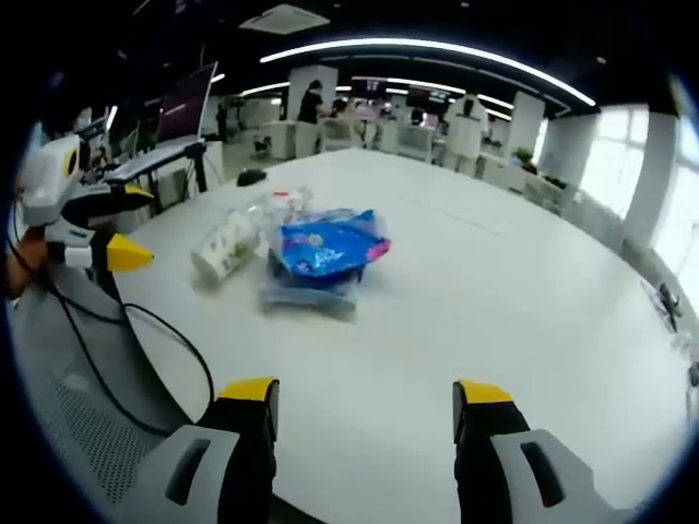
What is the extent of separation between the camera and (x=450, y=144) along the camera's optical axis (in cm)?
225.3

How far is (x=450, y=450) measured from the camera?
139 millimetres

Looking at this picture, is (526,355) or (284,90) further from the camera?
(284,90)

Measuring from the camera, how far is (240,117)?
135.06 inches

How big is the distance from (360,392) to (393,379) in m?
0.033

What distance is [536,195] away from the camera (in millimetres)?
2456

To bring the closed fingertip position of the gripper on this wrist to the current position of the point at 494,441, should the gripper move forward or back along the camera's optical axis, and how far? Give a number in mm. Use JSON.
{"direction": "back", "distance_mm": 81}

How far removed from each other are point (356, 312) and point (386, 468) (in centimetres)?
16.4

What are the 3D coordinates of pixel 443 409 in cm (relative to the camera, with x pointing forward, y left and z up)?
(17.0, -7.3, -12.1)

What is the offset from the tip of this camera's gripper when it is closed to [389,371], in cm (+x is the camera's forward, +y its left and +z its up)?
(7.1, -1.4, -3.5)

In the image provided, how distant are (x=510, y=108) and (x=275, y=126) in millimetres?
5024

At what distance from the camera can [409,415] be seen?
0.166 meters

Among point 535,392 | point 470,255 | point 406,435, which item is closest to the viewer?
point 406,435

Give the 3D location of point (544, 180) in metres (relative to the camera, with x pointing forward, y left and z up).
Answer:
(2.292, -2.565, 1.305)

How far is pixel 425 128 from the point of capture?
7.263 feet

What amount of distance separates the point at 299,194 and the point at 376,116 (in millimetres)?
3359

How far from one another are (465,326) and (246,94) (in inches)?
217.96

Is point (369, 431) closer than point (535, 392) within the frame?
Yes

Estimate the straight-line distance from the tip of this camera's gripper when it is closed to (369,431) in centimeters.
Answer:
7.5

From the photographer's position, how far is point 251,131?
12.072ft

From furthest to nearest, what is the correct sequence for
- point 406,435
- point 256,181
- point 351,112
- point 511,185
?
point 511,185, point 351,112, point 256,181, point 406,435

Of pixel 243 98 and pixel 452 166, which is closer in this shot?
pixel 452 166

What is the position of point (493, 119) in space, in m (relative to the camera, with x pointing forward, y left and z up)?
(3.720, -2.963, 3.474)

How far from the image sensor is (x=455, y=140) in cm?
216.8

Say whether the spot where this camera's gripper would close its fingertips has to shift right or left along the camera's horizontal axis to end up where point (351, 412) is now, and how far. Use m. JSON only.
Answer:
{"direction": "left", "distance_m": 0.020}

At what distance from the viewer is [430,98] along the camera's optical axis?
2406mm

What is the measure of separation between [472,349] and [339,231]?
20.9cm
